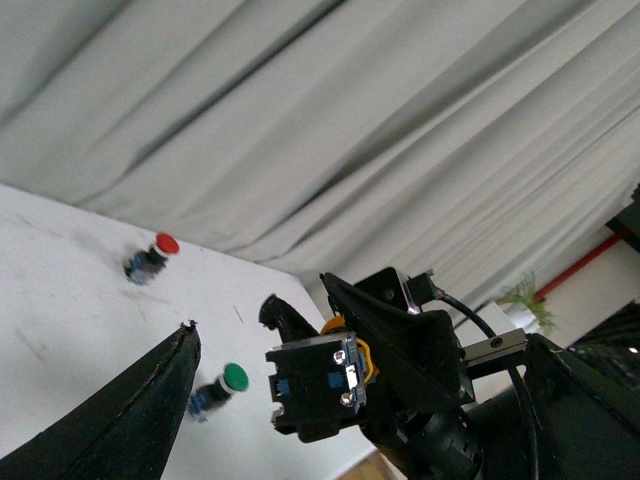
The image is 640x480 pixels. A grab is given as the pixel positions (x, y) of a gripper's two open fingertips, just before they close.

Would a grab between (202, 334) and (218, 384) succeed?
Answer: No

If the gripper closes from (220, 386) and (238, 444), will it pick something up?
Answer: No

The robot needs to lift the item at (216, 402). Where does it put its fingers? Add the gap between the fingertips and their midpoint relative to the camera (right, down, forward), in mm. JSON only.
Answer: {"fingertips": [[206, 369], [234, 410]], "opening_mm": 61, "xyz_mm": [-125, 180, 498]}

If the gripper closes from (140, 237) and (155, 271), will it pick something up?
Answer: Yes

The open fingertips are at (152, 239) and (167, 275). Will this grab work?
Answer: Yes

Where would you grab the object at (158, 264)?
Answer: [[139, 241], [169, 269]]

